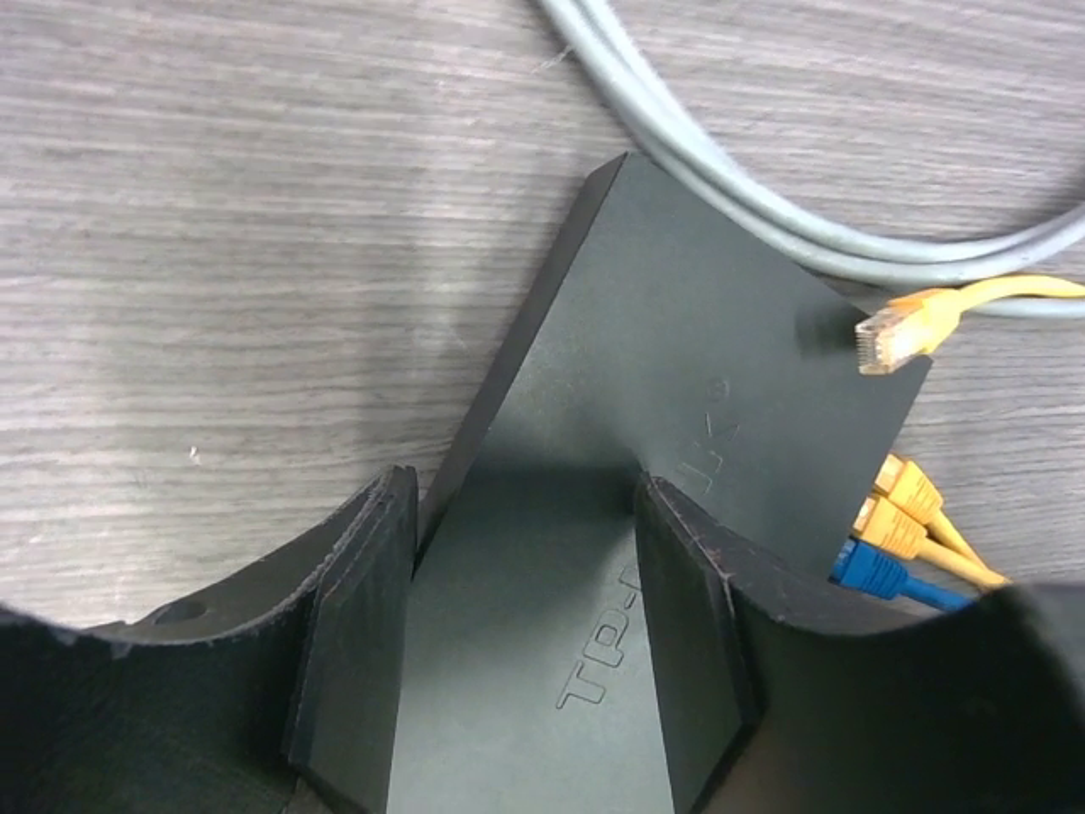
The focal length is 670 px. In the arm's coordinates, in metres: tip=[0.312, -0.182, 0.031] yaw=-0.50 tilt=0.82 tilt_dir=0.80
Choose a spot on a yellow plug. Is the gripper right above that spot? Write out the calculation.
Yellow plug: at (884, 526)
Where the gripper would land: (529, 492)
Offset right in the image ≈ 0.102 m
Offset up in the image ≈ -0.017 m
Image right, in the arm's axes = (cos(yaw), sin(yaw)) = (cos(-0.50), sin(-0.50)) = (0.878, -0.479)
Image up, in the arm's axes = (-sin(yaw), cos(yaw)) = (0.479, 0.878)
Move = offset right * image right + offset up * image up = 0.102 * (0.878, -0.479) + (-0.017) * (0.479, 0.878) = (0.081, -0.064) m
Target = tip + move = (0.312, -0.182) + (0.081, -0.064) = (0.393, -0.246) m
Length of the move = sqrt(0.081^2 + (-0.064)^2) = 0.103 m
Lined up (within 0.02 m)? 0.103 >= 0.02, so no
